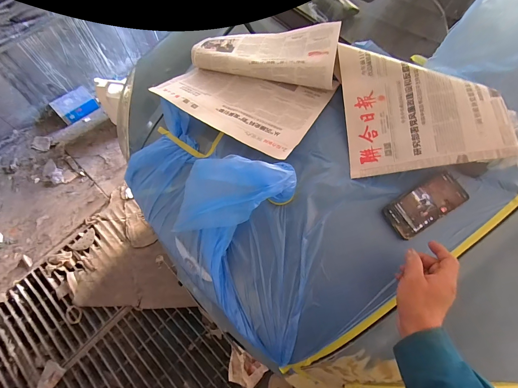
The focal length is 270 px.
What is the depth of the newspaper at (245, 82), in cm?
65.6
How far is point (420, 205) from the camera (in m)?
0.528
